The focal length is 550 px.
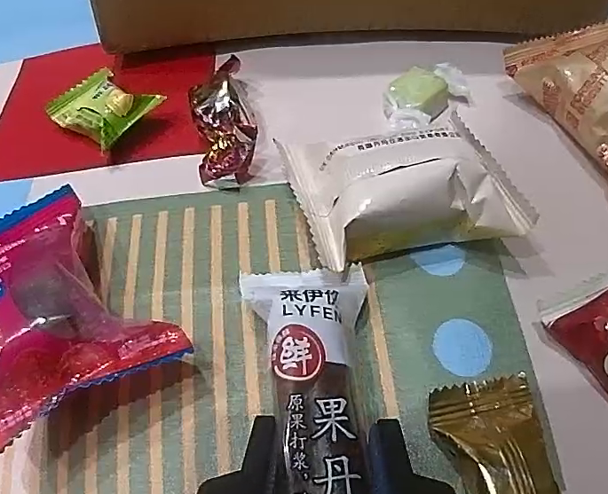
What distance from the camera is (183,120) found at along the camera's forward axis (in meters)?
0.197

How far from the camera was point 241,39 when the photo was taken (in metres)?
0.229

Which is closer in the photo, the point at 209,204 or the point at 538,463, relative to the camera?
the point at 538,463

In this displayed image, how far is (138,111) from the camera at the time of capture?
0.605 ft

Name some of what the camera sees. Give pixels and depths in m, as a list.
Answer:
- long dark LYFEN fruit-leather stick [319,403]: 0.110 m
- white pillow pack [404,191]: 0.140 m
- pale green sweet [422,89]: 0.189 m
- green candy [102,106]: 0.184 m
- pink packet [40,315]: 0.116 m
- gold-wrapped candy [501,474]: 0.110 m

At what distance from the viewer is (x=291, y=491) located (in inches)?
3.93

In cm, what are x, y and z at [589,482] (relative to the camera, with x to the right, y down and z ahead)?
(7.2, 5.8, 11.5)

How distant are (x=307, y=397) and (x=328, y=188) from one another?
5.7 centimetres

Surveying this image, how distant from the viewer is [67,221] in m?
0.145

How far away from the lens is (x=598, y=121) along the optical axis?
0.168 m

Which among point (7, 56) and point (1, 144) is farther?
point (7, 56)

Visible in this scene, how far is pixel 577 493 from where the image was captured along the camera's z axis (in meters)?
0.114

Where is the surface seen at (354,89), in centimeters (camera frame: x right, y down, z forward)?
(1.9, -6.1, 20.5)

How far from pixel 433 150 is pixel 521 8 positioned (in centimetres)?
12.2

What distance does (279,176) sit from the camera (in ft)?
0.583

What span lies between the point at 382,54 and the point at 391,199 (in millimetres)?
108

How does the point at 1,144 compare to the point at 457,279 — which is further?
the point at 1,144

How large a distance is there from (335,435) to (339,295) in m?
0.038
